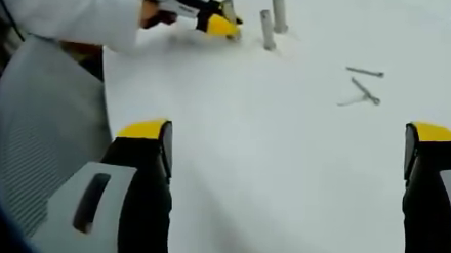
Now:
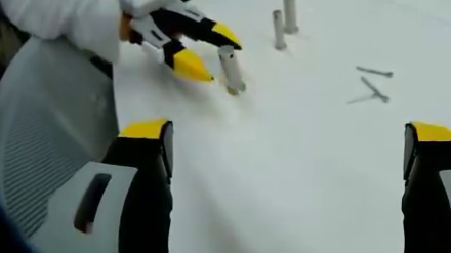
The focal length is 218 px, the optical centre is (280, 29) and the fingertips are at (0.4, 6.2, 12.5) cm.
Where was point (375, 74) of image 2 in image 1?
[366, 74]
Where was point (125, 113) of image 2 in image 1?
[117, 115]
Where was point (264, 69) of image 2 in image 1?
[255, 69]
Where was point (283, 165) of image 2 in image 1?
[275, 168]
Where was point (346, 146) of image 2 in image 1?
[337, 150]
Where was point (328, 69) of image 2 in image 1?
[318, 69]
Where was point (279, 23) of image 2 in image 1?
[267, 22]
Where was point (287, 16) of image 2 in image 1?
[276, 16]
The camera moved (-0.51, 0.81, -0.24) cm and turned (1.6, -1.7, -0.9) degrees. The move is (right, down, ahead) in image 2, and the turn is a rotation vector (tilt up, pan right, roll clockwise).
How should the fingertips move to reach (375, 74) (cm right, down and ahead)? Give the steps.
Match in image 1: (366, 74)
Lens distortion: small
Without the rotation = (366, 74) rotated by (-1.6, 1.7, 0.9) degrees = (373, 82)
Disparity in y = 82 - 74 = 8 px, too small to triangulate
Estimated depth ≈ 27.0 cm
Right of the camera ≈ 12.9 cm
Down from the camera ≈ 6.1 cm
Offset = (right, down, depth) - fingertips = (12.9, 6.1, 27.0) - (0.4, 6.2, 12.5) = (12.5, -0.1, 14.5) cm
Is that point where the fingertips would close? no
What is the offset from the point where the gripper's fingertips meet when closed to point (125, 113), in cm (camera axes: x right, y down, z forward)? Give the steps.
Match in image 1: (117, 115)
Lens distortion: too large to triangulate
Estimated depth ≈ 22.9 cm
Right of the camera ≈ -21.6 cm
Down from the camera ≈ 11.7 cm
Offset = (right, down, depth) - fingertips = (-21.6, 11.7, 22.9) - (0.4, 6.2, 12.5) = (-22.0, 5.5, 10.4) cm
Is that point where the fingertips would close? no
